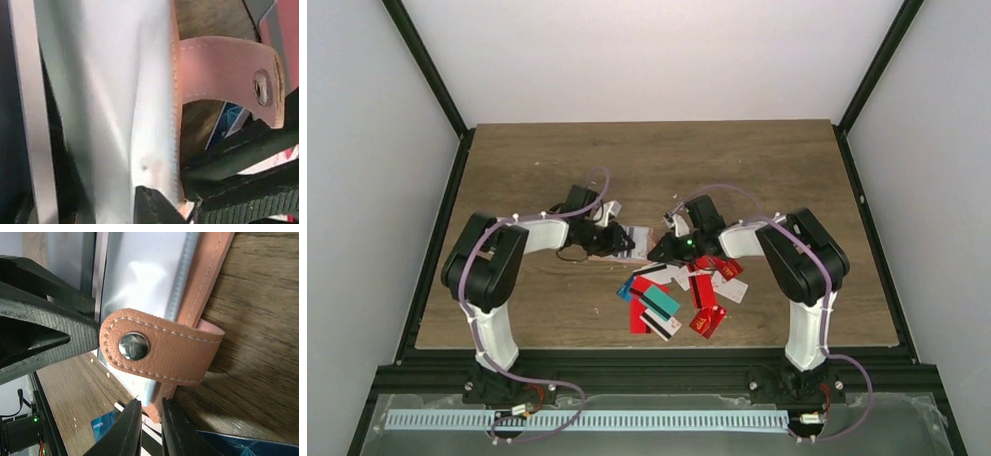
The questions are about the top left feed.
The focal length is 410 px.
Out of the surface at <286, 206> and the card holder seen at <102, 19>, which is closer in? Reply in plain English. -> That would be the card holder seen at <102, 19>.
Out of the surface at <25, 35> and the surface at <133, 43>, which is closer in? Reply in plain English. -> That would be the surface at <25, 35>.
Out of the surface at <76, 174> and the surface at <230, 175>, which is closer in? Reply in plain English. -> That would be the surface at <76, 174>.
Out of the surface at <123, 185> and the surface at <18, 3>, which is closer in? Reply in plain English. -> That would be the surface at <18, 3>.
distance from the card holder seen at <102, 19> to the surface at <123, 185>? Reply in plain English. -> My estimate is 0.046 m.
